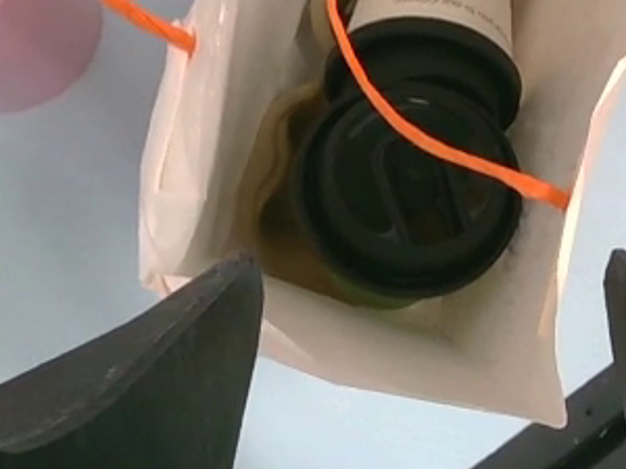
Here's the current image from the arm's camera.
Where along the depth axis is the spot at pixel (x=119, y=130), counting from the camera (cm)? 46.2 cm
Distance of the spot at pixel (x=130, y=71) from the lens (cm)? 46.1 cm
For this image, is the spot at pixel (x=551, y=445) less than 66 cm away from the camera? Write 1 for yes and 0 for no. 1
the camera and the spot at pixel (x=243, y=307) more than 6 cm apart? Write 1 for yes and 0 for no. 1
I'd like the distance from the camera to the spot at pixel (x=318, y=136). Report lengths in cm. 30.9 cm
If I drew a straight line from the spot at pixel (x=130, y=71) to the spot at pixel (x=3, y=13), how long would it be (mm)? 128 mm
